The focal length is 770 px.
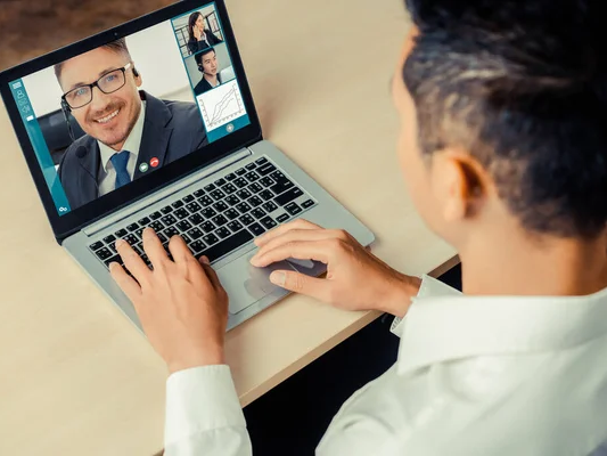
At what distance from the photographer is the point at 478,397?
0.66 meters

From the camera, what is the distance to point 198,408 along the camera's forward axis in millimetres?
800

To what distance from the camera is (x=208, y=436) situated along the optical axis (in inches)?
31.6

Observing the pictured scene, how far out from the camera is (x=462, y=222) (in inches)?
26.6

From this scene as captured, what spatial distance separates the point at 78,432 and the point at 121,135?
15.3 inches

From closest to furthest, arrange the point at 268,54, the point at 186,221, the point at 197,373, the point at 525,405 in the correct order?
the point at 525,405, the point at 197,373, the point at 186,221, the point at 268,54

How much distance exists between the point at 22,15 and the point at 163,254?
2.20 m

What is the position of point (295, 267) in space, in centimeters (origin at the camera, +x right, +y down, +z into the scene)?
(-1, 5, 96)

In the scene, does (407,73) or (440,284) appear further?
(440,284)

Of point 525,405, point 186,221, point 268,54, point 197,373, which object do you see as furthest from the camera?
point 268,54

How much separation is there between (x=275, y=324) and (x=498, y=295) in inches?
11.8

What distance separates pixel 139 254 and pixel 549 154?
0.56 m

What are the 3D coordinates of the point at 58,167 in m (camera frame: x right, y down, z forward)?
(-0.31, -0.08, 0.98)

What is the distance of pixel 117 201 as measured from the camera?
1032 mm

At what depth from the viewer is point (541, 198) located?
2.02ft

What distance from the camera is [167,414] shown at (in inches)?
31.6

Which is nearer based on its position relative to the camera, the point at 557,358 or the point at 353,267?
the point at 557,358

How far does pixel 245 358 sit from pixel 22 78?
1.42 ft

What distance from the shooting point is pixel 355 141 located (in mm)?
1144

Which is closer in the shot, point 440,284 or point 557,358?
point 557,358

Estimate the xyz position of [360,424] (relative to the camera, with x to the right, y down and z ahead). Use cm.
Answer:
(5, 18, 72)

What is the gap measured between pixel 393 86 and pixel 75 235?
50 cm

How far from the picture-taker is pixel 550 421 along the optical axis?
66cm
